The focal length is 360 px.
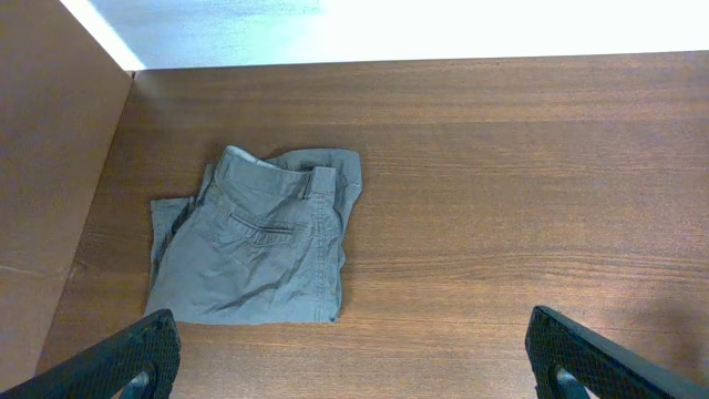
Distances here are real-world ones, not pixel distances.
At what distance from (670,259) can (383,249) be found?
0.417 metres

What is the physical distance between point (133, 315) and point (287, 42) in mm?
533

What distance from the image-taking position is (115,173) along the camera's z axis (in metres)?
0.651

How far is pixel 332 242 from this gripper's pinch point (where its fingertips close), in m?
0.432

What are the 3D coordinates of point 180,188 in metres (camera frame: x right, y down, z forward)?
(-0.309, -0.020, 0.628)

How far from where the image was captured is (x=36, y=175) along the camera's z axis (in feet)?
1.738

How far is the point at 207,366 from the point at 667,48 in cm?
94.9

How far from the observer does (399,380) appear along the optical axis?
19.17 inches

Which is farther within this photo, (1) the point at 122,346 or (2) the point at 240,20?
(2) the point at 240,20

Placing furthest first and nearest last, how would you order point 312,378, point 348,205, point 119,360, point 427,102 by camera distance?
point 427,102 > point 348,205 > point 312,378 > point 119,360

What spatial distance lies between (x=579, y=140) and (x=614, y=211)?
0.130 meters

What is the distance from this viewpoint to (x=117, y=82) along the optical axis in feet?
2.276

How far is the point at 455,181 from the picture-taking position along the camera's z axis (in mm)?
592

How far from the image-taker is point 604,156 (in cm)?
58.7

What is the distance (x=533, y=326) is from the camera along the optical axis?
0.094 m

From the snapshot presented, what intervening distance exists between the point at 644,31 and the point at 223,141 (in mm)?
771

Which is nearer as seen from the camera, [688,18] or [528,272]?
[528,272]

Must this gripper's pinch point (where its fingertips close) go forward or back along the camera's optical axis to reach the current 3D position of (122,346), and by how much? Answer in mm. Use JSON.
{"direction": "back", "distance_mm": 22}

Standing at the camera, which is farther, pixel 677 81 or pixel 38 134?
pixel 677 81

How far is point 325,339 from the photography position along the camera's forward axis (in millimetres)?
515

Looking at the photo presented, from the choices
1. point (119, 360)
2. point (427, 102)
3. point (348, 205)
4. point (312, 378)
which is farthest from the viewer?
point (427, 102)

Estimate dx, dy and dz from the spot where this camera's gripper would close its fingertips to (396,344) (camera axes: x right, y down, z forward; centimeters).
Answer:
(5.6, 16.8, 41.0)

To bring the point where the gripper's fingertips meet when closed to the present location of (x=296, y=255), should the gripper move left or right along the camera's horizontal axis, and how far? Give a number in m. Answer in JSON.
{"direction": "left", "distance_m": 0.084}

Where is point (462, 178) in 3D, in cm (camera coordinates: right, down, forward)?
(17.4, -3.5, 59.3)

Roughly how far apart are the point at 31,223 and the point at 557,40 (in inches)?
35.83

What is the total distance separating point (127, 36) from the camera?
26.16 inches

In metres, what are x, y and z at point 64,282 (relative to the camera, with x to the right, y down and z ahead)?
(-0.476, 0.133, 0.580)
